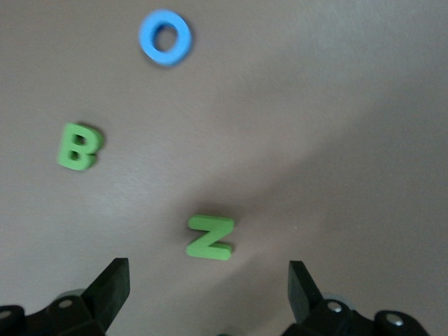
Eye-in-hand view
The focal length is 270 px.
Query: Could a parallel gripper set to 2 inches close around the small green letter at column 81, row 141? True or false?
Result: True.
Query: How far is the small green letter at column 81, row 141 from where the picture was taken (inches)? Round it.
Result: 8 inches, roughly.
